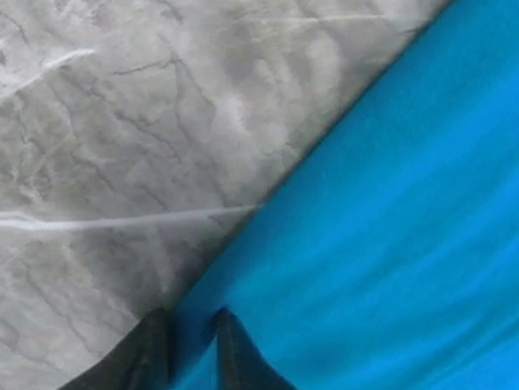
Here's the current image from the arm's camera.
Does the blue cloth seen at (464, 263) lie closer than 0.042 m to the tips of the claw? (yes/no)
no
